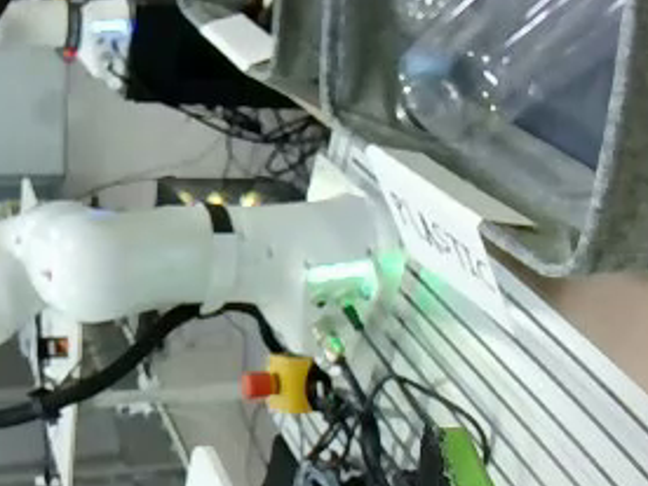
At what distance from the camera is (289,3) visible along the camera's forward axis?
2.211 feet

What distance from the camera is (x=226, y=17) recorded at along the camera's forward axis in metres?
0.87

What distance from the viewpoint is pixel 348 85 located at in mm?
620

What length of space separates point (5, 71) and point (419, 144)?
5418 millimetres

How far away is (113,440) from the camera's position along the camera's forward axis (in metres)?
4.07

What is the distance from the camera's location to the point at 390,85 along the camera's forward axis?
2.075 ft

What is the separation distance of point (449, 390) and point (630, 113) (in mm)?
542

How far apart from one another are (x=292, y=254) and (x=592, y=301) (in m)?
0.49

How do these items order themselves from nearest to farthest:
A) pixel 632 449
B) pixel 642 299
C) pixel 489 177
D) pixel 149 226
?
pixel 642 299 → pixel 489 177 → pixel 632 449 → pixel 149 226

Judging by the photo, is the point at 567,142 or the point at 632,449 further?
the point at 632,449

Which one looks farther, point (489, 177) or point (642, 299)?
point (489, 177)

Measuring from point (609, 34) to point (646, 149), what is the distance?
11.6 cm

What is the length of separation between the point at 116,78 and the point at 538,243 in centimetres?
161.7

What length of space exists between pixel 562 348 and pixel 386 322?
10.73 inches

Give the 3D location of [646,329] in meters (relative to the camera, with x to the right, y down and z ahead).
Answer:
(0.186, 0.048, 0.466)

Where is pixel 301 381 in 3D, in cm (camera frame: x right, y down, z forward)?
(-2.5, 16.5, 101.7)

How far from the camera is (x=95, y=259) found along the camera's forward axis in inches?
32.56

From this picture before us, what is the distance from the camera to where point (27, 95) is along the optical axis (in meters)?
5.55

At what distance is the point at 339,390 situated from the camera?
99.2 cm

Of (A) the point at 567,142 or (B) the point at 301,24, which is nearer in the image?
(A) the point at 567,142

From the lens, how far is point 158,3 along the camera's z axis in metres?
1.85

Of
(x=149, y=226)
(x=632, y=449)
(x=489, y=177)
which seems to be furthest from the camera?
(x=149, y=226)

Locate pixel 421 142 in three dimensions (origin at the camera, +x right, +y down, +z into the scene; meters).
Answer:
(0.069, -0.070, 0.596)
